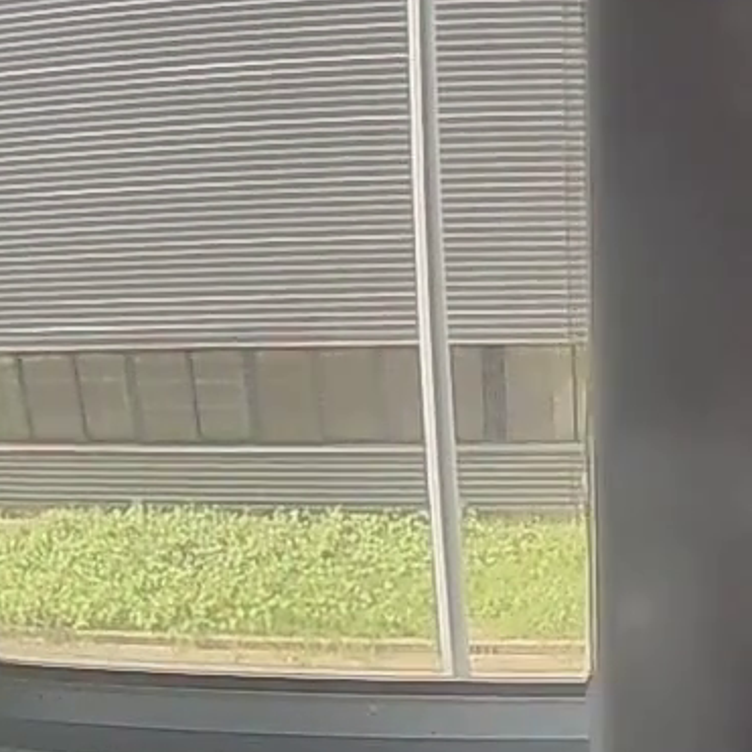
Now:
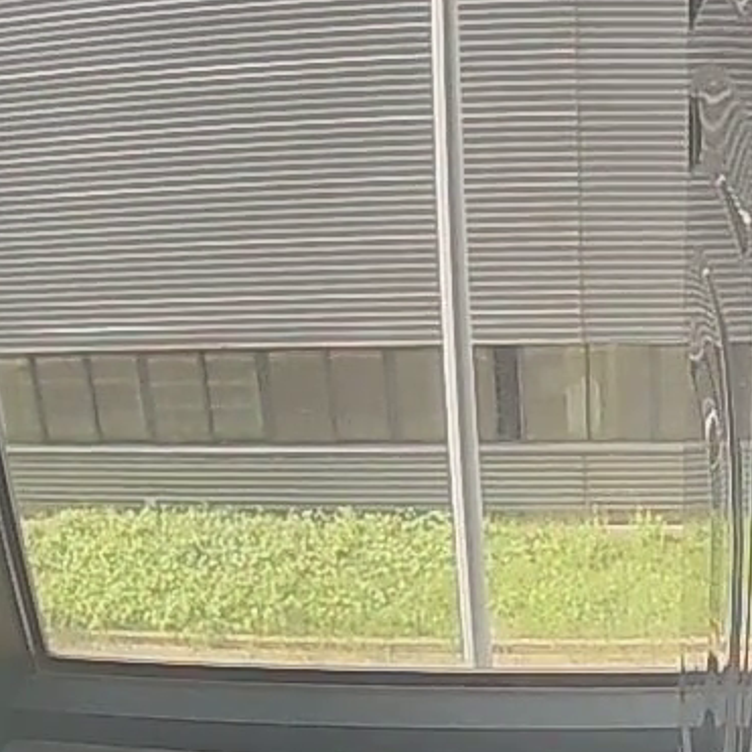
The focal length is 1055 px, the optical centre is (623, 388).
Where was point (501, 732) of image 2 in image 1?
[445, 741]
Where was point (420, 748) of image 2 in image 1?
out of view
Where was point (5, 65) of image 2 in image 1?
out of view
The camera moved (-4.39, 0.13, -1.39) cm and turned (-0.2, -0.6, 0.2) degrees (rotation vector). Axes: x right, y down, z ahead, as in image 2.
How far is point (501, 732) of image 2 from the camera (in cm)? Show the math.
Same point in image 1: (445, 741)
Lens distortion: too large to triangulate
Depth by eye: about 104.1 cm
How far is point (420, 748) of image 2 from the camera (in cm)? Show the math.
Same point in image 1: out of view, so can't triangulate
Depth by eye: about 104.4 cm
